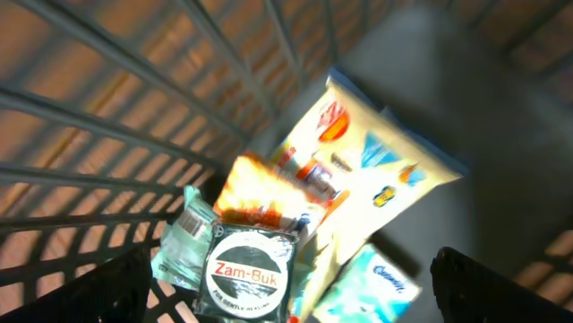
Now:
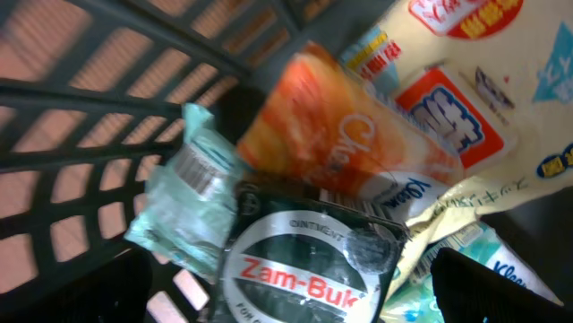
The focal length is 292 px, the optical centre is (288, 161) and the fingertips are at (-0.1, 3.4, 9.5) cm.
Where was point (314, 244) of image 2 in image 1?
[252, 250]
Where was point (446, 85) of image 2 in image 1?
[320, 164]
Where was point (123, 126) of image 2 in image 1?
[150, 200]
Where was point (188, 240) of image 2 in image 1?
[186, 265]
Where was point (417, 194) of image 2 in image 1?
[307, 221]
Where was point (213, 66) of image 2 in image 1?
[200, 164]
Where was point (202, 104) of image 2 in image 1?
[194, 185]
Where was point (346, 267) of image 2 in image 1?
[270, 261]
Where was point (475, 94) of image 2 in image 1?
[333, 167]
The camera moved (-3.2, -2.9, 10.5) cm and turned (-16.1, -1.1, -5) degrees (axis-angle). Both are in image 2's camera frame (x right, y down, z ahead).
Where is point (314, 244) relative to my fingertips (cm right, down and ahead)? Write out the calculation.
Match in image 1: (252, 250)
Lens distortion: small
With the camera's turn undone = (252, 250) rotated by (16.1, 1.1, 5) degrees = (255, 162)
Shift in y = 162 − 244 = -82 px
Pixels from centre = 162 − 161 = 1 px
Depth = (focal length × move down − pixels from centre × move ahead) ÷ shift = (292 × (-2.9) − 1 × 10.5) ÷ (-82) = (-846.8 − 10.5) ÷ (-82) = -857.3 ÷ (-82) = 10.5 cm
Right of the camera = (x − centre x) × depth ÷ focal length = (314 − 288) × 10.5 ÷ 292 = 0.9 cm
Down from the camera = (y − centre y) × depth ÷ focal length = (244 − 161) × 10.5 ÷ 292 = 3.0 cm
From the fingertips = (right, down, depth) − fingertips = (0.9, 3.0, 10.5) − (-0.1, 3.4, 9.5) = (1.0, -0.4, 1.0) cm
Between the fingers? maybe
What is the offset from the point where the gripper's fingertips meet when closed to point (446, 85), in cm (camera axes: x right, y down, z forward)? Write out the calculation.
Match in image 1: (320, 164)
Lens distortion: small
With the camera's turn undone = (320, 164) rotated by (16.1, 1.1, 5) degrees = (330, 83)
Shift in x = 330 − 446 = -116 px
Pixels from centre = 330 − 288 = 42 px
Depth = (focal length × move right − pixels from centre × move ahead) ÷ shift = (292 × (-3.2) − 42 × 10.5) ÷ (-116) = (-934.4 − 441) ÷ (-116) = -1375.4 ÷ (-116) = 11.9 cm
Right of the camera = (x − centre x) × depth ÷ focal length = (446 − 288) × 11.9 ÷ 292 = 6.4 cm
Down from the camera = (y − centre y) × depth ÷ focal length = (85 − 161) × 11.9 ÷ 292 = -3.1 cm
From the fingertips = (right, down, depth) − fingertips = (6.4, -3.1, 11.9) − (-0.1, 3.4, 9.5) = (6.5, -6.5, 2.4) cm
Between the fingers? no
